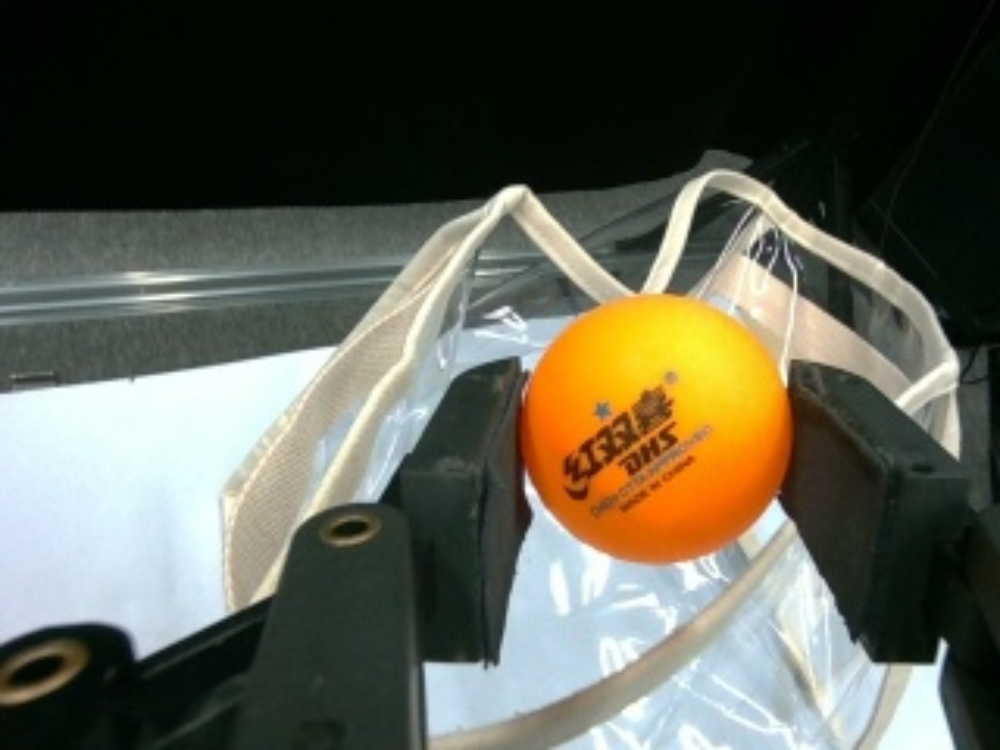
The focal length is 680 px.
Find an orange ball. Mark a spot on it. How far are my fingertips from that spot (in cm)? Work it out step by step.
Where the fingertips would meet: at (652, 413), depth ≈ 11.2 cm
Orange ball: at (657, 426), depth ≈ 8.4 cm
Ahead = object depth - fingertip depth = 8.4 - 11.2 = -2.8 cm
Right of the fingertips ≈ -0.2 cm
Down from the fingertips ≈ 0.0 cm
Straight-line distance = sqrt(ahead^2 + right^2 + down^2) = sqrt((-2.8)^2 + (-0.2)^2 + 0.0^2) = 2.8 cm
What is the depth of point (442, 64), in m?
1.114
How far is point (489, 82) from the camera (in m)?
1.168
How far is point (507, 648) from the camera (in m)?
0.315
